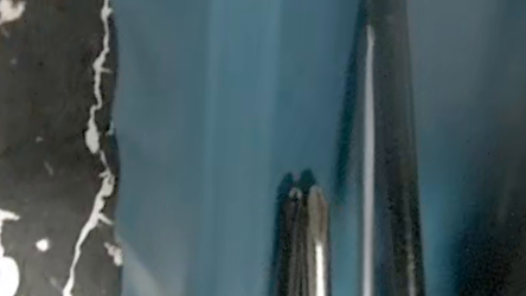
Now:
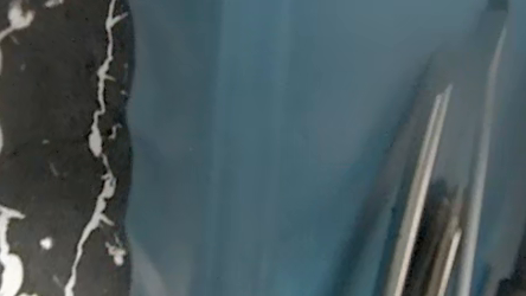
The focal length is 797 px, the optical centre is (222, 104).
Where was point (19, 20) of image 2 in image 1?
[9, 12]
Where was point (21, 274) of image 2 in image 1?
[17, 277]
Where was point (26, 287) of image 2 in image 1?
[22, 290]
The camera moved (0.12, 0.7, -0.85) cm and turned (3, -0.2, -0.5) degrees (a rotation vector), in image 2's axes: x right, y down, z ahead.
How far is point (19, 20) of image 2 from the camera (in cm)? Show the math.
Same point in image 1: (9, 12)
Lens distortion: small, but non-square pixels can throw off triangulation
Estimated depth ≈ 16.0 cm
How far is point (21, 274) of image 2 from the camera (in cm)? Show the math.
Same point in image 1: (17, 277)
Lens distortion: small, but non-square pixels can throw off triangulation
Estimated depth ≈ 16.1 cm
